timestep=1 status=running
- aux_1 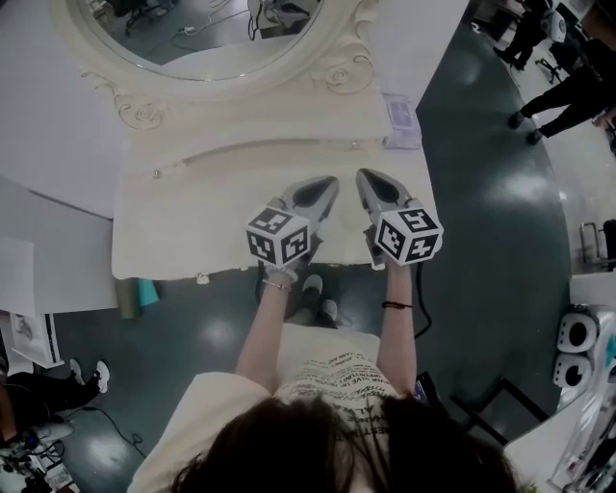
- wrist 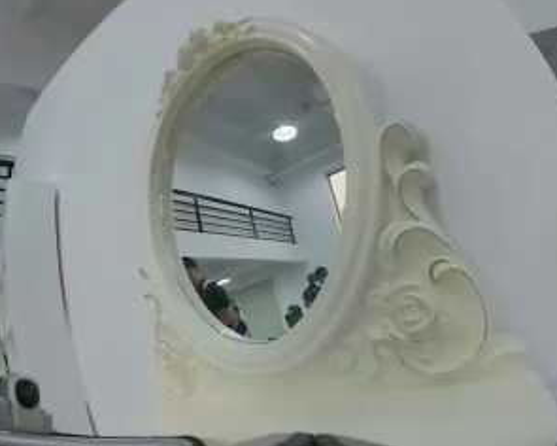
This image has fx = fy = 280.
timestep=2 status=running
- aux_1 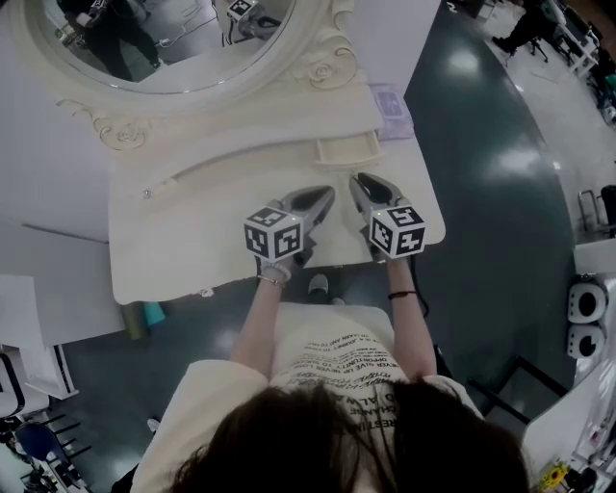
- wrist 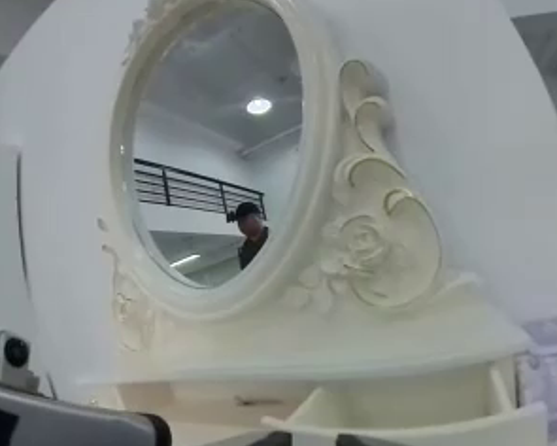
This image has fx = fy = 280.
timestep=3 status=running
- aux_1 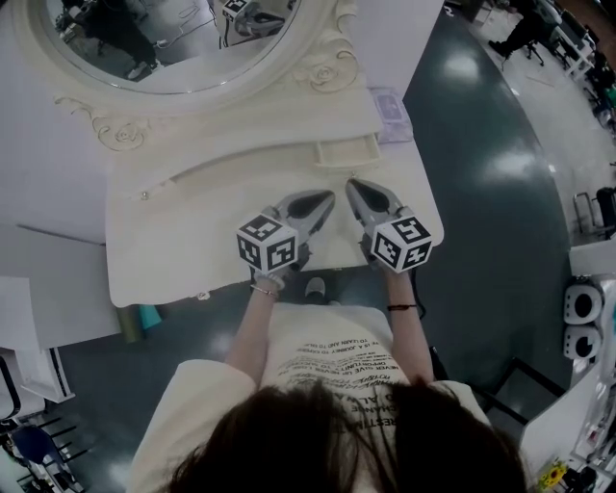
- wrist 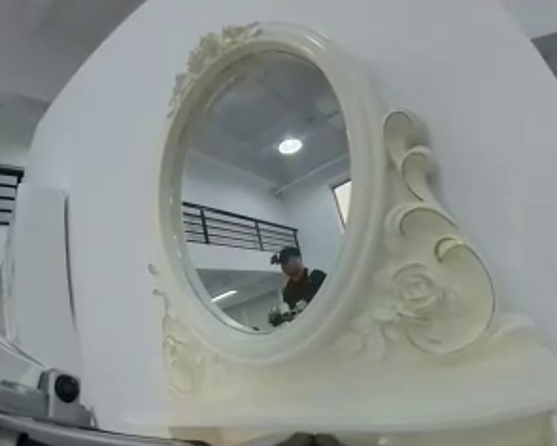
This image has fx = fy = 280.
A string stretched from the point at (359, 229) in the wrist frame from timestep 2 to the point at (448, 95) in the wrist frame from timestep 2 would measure 0.211 metres.
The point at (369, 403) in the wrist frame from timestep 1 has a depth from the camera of 0.309 metres.
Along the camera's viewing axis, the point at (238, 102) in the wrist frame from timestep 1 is 0.592 metres out.
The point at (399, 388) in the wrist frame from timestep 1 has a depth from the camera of 0.295 metres.
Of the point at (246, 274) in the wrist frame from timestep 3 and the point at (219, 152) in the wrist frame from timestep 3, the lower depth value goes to the point at (246, 274) in the wrist frame from timestep 3.
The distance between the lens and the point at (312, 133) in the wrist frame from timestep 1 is 0.464 metres.
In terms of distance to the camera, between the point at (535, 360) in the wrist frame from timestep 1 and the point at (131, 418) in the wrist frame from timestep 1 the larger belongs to the point at (131, 418) in the wrist frame from timestep 1.
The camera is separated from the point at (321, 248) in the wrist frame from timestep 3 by 0.442 metres.
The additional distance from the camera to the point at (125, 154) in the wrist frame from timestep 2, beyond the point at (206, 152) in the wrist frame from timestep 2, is 0.101 metres.
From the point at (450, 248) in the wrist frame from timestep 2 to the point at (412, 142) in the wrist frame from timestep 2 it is 0.139 metres.
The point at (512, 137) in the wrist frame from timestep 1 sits 0.291 metres from the camera.
